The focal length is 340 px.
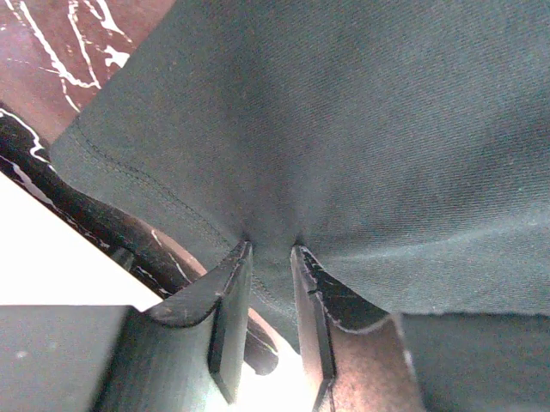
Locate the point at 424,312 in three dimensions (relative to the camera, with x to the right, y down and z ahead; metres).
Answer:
(0.069, 0.048, 0.155)

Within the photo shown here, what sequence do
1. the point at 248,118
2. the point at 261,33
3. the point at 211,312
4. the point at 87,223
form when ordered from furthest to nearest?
the point at 87,223 → the point at 248,118 → the point at 261,33 → the point at 211,312

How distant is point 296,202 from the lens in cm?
13.5

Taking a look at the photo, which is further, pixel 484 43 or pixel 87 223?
pixel 87 223

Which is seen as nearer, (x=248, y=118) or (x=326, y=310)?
(x=326, y=310)

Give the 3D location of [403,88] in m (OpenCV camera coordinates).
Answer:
(0.036, -0.034, 0.095)

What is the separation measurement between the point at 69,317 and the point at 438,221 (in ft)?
0.369

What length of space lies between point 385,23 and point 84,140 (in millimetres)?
129

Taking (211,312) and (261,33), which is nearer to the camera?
(211,312)

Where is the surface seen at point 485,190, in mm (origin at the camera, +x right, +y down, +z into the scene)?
(65, -6, 103)

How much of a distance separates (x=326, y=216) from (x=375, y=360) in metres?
0.091

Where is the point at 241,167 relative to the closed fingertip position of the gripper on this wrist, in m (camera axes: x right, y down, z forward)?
(-0.012, -0.036, -0.017)

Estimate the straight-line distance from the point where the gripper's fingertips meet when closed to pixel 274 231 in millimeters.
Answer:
9

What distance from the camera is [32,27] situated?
0.117m

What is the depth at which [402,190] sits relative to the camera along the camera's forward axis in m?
0.114

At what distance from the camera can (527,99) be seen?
86 mm

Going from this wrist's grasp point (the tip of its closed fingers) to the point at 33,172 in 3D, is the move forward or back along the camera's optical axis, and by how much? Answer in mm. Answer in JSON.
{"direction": "forward", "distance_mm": 27}

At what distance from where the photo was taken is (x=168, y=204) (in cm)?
15.7

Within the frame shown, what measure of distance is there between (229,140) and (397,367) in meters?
0.104

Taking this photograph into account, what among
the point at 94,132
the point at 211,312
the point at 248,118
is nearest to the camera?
the point at 211,312

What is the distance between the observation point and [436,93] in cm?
9.3

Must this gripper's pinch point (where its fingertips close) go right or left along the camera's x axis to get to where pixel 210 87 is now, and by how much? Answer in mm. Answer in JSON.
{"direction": "left", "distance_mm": 21}

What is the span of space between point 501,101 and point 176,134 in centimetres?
10.8

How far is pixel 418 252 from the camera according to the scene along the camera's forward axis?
13.2 cm

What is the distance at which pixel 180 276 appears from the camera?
204 millimetres

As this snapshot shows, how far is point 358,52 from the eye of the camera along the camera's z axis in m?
0.092

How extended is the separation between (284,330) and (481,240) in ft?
0.413
